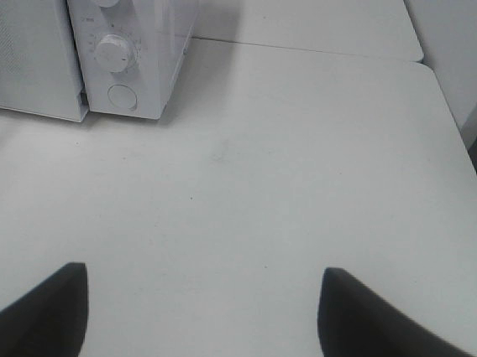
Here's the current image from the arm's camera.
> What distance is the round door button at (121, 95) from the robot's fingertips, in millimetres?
429 mm
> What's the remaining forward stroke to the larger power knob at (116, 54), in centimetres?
37.5 cm
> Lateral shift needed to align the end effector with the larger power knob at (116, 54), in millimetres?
left: 91 mm
